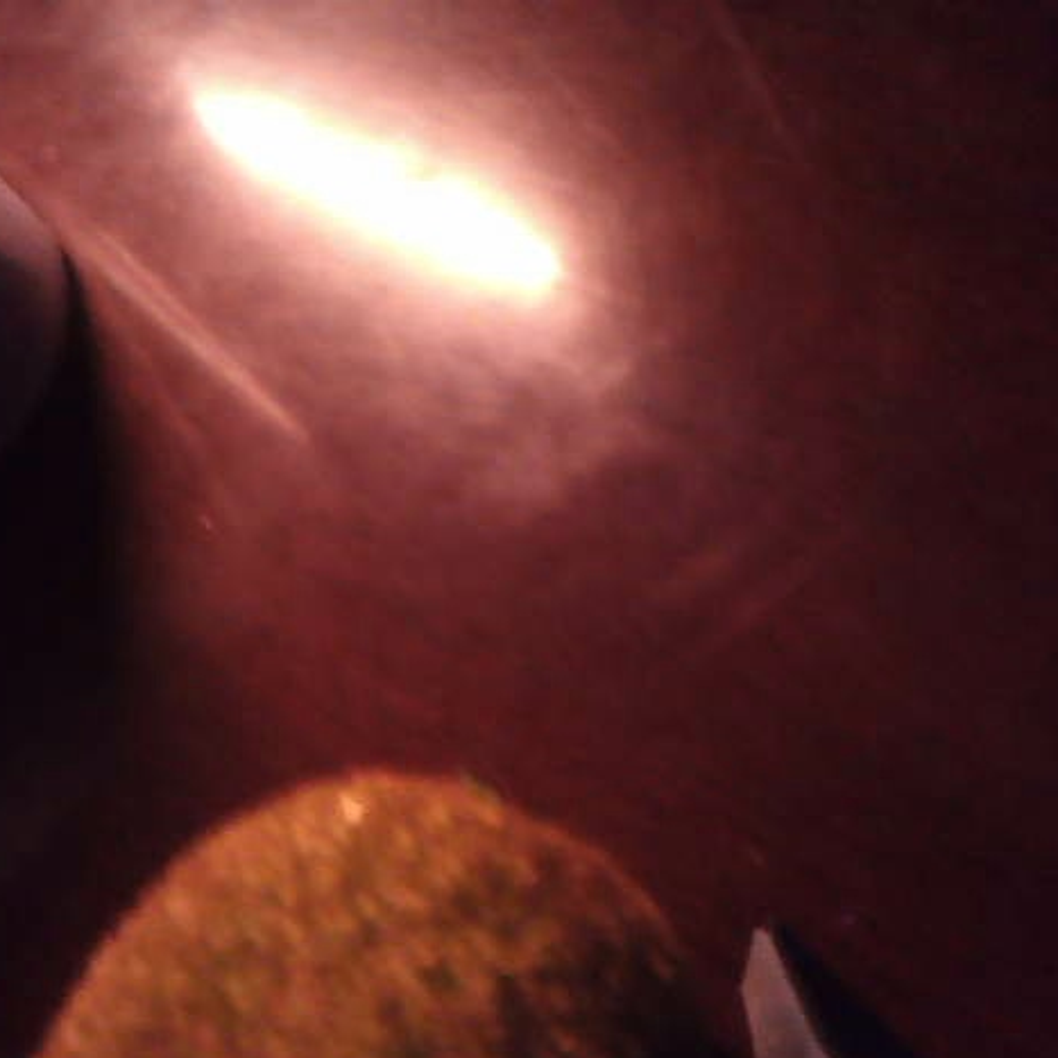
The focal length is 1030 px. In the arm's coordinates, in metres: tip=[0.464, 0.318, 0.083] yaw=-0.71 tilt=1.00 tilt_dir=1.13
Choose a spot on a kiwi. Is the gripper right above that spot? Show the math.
Kiwi: pixel (379, 929)
Where the gripper would land: (358, 941)
Gap right in the picture ≈ 0.013 m
Gap up in the picture ≈ 0.000 m
Picture right, in the arm's axes = (cos(yaw), sin(yaw)) = (cos(-0.71), sin(-0.71)) = (0.758, -0.652)
Picture up, in the arm's axes = (-sin(yaw), cos(yaw)) = (0.652, 0.758)
Move = gap right * picture right + gap up * picture up = 0.013 * (0.758, -0.652) + 0.000 * (0.652, 0.758) = (0.010, -0.008) m
New position = tip + move = (0.464, 0.318) + (0.010, -0.008) = (0.474, 0.310) m
Distance to move = sqrt(0.010^2 + (-0.008)^2) = 0.013 m
Lined up (within 0.02 m)? 0.013 < 0.02, so yes
